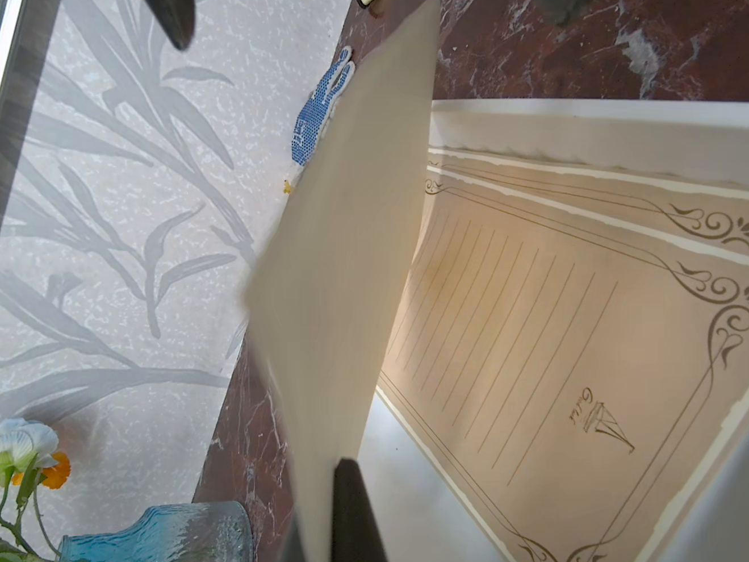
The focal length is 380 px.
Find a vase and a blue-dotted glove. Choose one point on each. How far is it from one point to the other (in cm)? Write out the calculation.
Vase: pixel (179, 559), depth ≈ 40.8 cm
Blue-dotted glove: pixel (315, 114), depth ≈ 55.7 cm
Offset across the image ≈ 51.9 cm
Depth offset = 55.7 − 40.8 = 14.9 cm
Total distance = √(offset across the image² + depth offset²) = √(51.9² + 14.9²) = 54.0 cm
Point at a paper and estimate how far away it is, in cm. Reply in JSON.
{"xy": [591, 346], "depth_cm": 20.6}
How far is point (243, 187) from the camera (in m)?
0.62
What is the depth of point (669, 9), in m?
0.22
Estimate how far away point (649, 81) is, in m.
0.22
